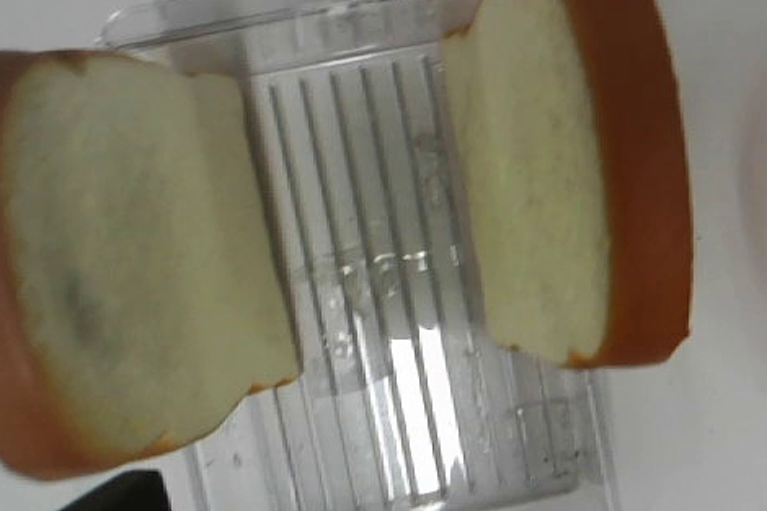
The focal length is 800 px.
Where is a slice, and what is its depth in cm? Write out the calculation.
Location: (131, 304)
Opposite edges: (137, 61), (137, 457)
Size in the image = 457 − 61 = 396 px
True size ≈ 10.2 cm
Distance = focal length × true size ÷ size in the image = 800 × 10.2 ÷ 396 = 20.6 cm
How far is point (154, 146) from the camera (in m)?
0.214
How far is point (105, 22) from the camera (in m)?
0.297
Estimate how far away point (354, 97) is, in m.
0.300
